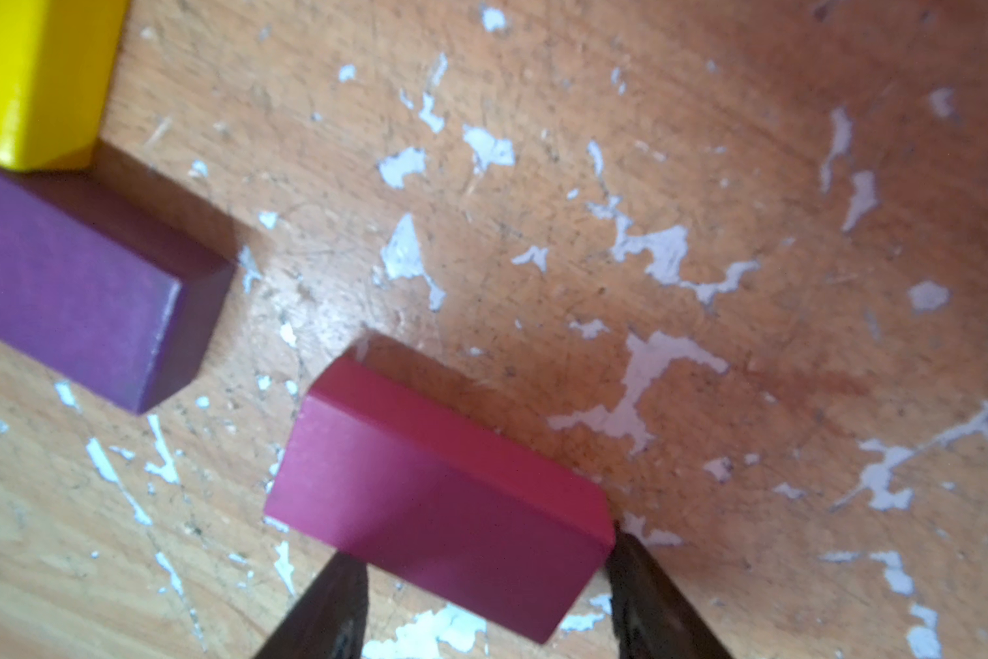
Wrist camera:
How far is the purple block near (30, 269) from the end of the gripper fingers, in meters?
Roughly 0.100 meters

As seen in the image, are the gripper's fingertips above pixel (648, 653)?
Yes

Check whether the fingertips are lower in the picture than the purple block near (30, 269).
Yes

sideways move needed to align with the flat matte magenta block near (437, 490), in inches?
0.4 inches to the left

